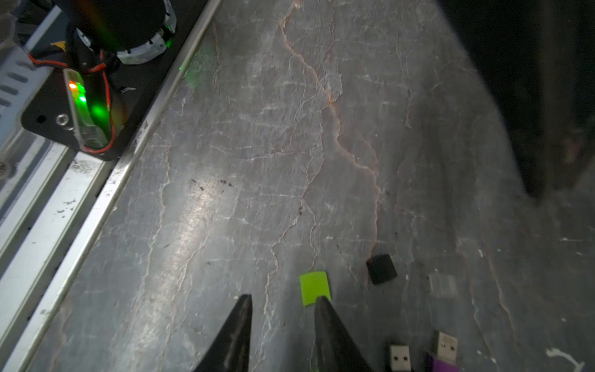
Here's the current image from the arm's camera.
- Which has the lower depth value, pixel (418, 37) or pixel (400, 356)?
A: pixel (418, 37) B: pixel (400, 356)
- B
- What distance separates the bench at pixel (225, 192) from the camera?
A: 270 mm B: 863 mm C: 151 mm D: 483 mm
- C
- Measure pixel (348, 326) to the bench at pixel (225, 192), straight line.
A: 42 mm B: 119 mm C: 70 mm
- B
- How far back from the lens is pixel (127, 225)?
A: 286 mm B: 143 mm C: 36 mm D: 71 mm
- B
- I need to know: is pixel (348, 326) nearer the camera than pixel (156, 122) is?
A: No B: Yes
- B
